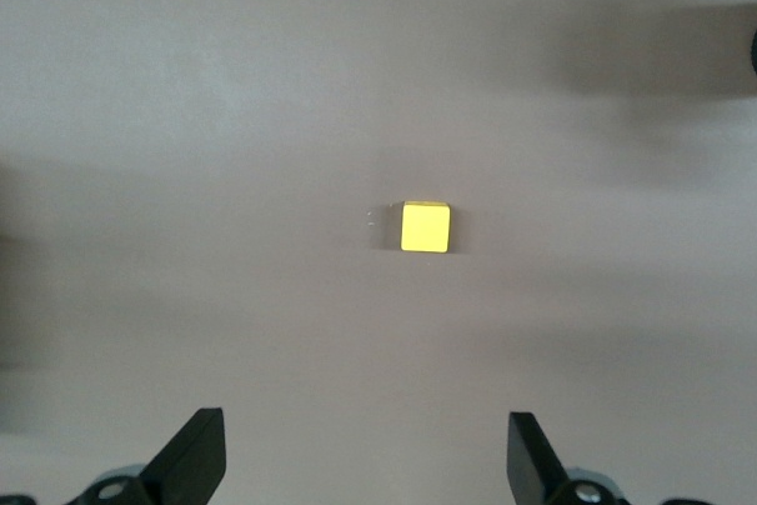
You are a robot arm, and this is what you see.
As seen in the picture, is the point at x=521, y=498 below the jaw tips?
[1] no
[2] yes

2

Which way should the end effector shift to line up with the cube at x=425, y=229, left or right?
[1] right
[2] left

1

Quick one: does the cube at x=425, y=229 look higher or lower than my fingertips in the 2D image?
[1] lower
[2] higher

2

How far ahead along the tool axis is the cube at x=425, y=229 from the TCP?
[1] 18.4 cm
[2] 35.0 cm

2

